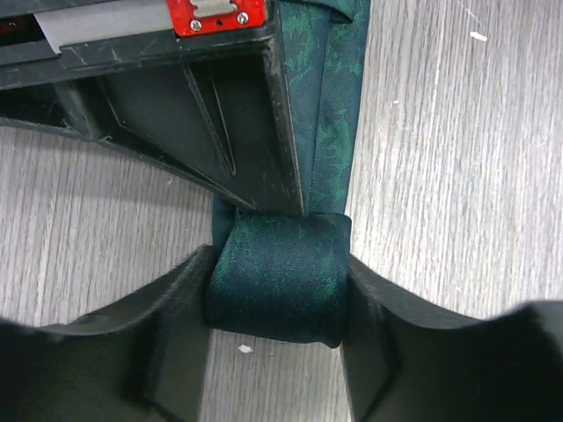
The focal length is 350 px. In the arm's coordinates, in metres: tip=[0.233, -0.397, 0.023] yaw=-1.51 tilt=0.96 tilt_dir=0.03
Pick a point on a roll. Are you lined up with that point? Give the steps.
Roll: at (280, 273)
Going straight down, the gripper lands at: (274, 255)
Error right in the image ≈ 0.001 m
Error up in the image ≈ -0.005 m
Image right, in the arm's axes = (cos(yaw), sin(yaw)) = (cos(-1.51), sin(-1.51)) = (0.061, -0.998)
Image up, in the arm's axes = (-sin(yaw), cos(yaw)) = (0.998, 0.061)
Move = error right × image right + error up × image up = 0.001 × (0.061, -0.998) + (-0.005) × (0.998, 0.061) = (-0.005, -0.001) m
Target = tip + move = (0.233, -0.397) + (-0.005, -0.001) = (0.228, -0.398) m
Distance to move = √((-0.005)² + (-0.001)²) = 0.005 m
Lined up (within 0.02 m)? 0.005 < 0.02, so yes
